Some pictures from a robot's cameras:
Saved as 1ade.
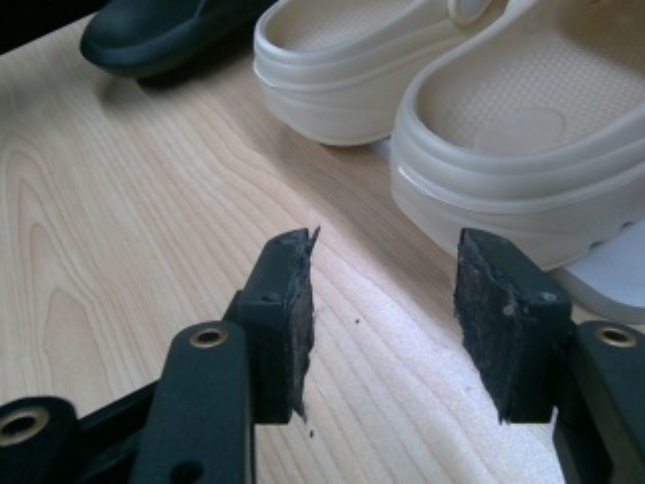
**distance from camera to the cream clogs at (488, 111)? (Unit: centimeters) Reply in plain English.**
The distance between the lens and the cream clogs at (488, 111) is 17.4 cm.

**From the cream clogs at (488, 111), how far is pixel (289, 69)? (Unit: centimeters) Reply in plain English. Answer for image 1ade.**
The vector from the cream clogs at (488, 111) to pixel (289, 69) has a length of 8.9 cm.

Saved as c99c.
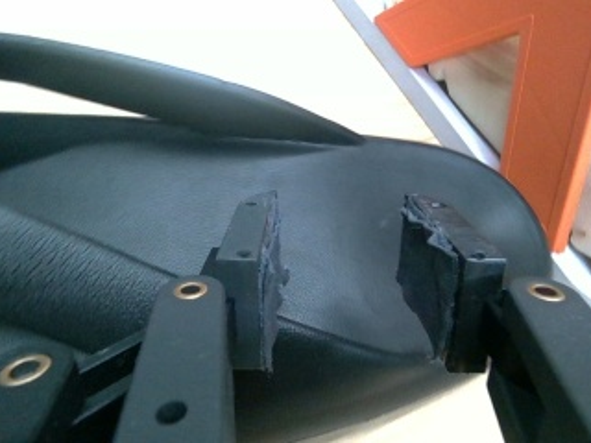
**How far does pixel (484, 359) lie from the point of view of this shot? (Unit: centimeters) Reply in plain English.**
The camera sees pixel (484, 359) at a depth of 8.0 cm.

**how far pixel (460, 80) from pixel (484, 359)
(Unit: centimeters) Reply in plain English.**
The distance separating pixel (460, 80) and pixel (484, 359) is roughly 14.5 cm.

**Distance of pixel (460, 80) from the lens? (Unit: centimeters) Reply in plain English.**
Measured from the camera, pixel (460, 80) is 18.4 cm away.

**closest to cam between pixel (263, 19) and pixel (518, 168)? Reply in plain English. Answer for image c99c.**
Checking pixel (263, 19) against pixel (518, 168), the one with less depth is pixel (518, 168).

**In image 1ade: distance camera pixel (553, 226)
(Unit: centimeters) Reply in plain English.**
Pixel (553, 226) is at a depth of 14.0 cm.

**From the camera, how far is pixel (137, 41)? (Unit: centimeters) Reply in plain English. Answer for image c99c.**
The camera sees pixel (137, 41) at a depth of 18.9 cm.

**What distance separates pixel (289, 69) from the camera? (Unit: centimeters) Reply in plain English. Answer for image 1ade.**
Looking through the camera, pixel (289, 69) is about 19.7 cm away.

